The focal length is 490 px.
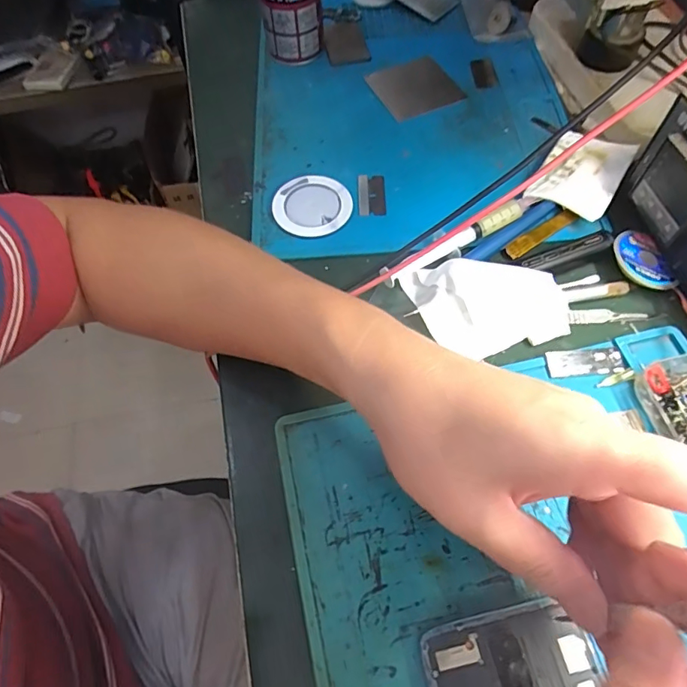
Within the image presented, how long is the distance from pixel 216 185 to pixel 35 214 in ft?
0.426

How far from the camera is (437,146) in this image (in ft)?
1.244

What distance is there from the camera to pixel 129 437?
1059 millimetres

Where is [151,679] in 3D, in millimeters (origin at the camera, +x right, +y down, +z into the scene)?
(-160, 278, 410)

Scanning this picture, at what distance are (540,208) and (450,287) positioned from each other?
9.7 cm

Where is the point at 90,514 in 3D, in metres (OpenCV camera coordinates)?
(-0.230, 0.155, 0.444)

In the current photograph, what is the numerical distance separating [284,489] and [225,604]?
22.4 cm

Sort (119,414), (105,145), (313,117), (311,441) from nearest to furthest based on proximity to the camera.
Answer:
(311,441) < (313,117) < (119,414) < (105,145)

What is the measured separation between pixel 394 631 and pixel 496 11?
0.484 meters

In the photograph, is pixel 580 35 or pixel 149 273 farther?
pixel 580 35

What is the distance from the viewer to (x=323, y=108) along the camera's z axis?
0.396m

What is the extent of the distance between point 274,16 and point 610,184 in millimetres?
290

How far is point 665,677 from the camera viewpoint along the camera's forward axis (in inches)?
5.27

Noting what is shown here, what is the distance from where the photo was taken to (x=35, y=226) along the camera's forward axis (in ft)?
0.893

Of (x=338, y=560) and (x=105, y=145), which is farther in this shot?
(x=105, y=145)

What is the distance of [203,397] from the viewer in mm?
1098

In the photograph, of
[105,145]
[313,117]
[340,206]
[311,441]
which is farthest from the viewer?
[105,145]

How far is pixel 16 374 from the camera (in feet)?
3.639

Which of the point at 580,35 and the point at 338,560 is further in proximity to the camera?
the point at 580,35

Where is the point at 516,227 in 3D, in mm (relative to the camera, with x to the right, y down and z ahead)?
(117, -78, 325)

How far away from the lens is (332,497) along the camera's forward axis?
255 mm

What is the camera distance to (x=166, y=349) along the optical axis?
1169 millimetres

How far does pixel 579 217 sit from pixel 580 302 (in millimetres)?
68
